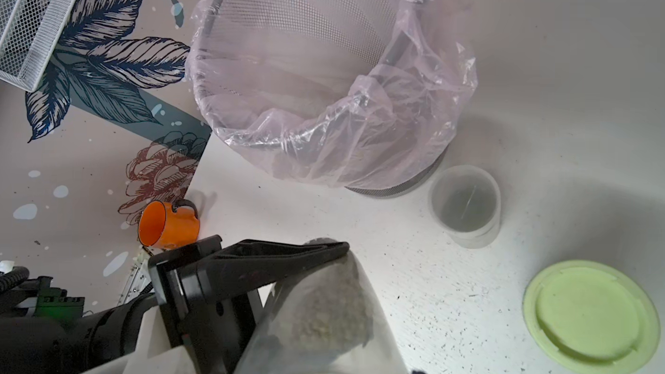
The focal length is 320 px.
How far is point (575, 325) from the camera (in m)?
0.244
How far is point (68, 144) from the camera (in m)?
0.587
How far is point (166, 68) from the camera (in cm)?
67.3
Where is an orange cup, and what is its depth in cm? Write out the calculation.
Location: (166, 224)
Edges: (139, 222), (199, 231)
Apparent span = √((199 − 139)² + (231 − 222)²) = 61 px
True span ≈ 11.8 cm
Depth = focal length × true span / apparent span = 320 × 11.8 / 61 = 61.9 cm
